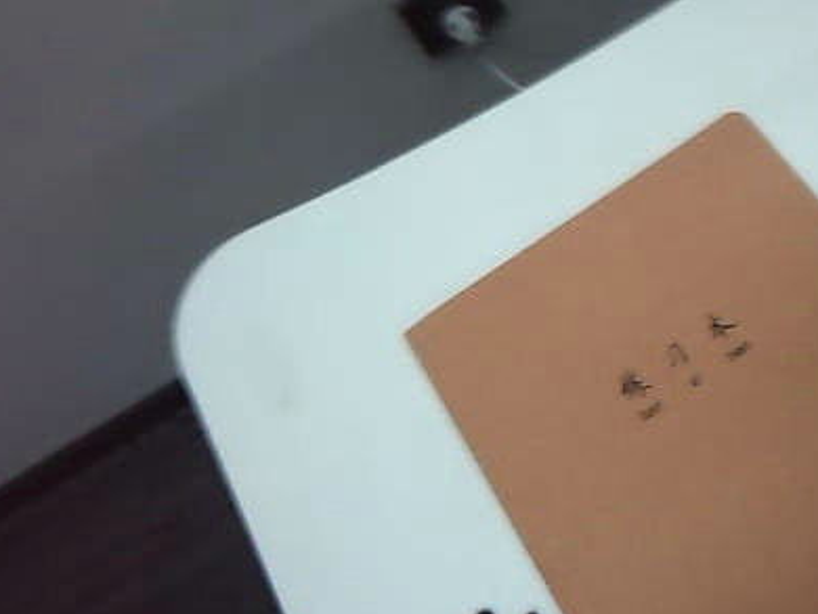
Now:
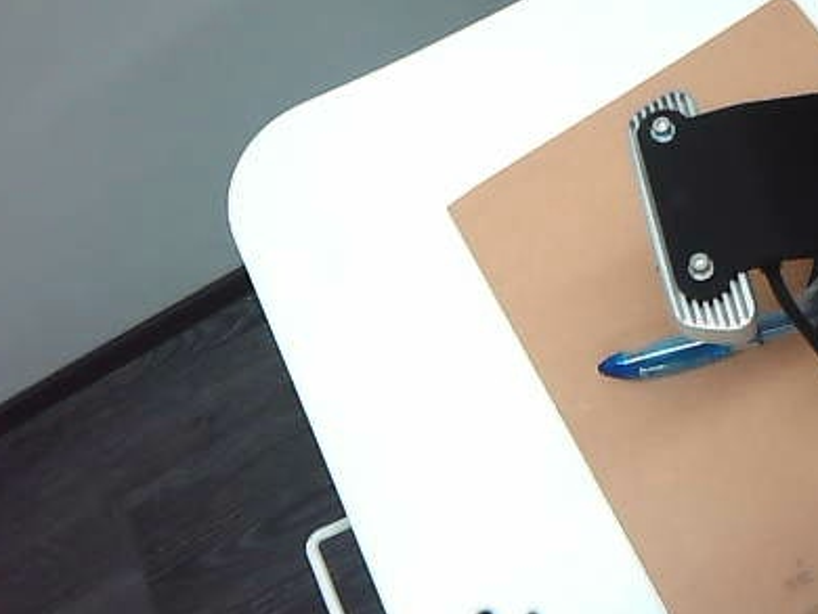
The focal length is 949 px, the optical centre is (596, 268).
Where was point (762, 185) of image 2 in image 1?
moved
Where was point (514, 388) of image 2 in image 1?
[480, 527]
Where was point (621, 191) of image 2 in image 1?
[583, 314]
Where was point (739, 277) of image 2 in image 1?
moved
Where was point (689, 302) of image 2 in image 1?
moved
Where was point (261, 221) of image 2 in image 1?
[211, 355]
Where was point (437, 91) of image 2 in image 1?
[391, 214]
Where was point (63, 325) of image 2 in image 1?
[10, 438]
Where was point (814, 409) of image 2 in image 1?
[791, 540]
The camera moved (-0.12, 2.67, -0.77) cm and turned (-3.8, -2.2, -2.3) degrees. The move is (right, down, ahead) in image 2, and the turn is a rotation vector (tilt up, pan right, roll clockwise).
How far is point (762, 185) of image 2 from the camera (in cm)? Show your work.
Same point in image 1: it moved, so can't triangulate
Estimated depth ≈ 25.8 cm
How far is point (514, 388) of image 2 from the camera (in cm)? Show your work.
Same point in image 1: (480, 527)
Lens distortion: small
Corrected for the turn = (480, 527) rotated by (3.8, 2.2, 2.3) degrees = (510, 456)
Shift in y = 456 − 388 = 68 px
Pixels from centre = 456 − 268 = 188 px
Depth = (focal length × move down − pixels from centre × move ahead) ÷ shift = (949 × 2.67 − 188 × (-0.77)) ÷ 68 = (2533.83 − (-144.76)) ÷ 68 = 2678.59 ÷ 68 = 39.4 cm
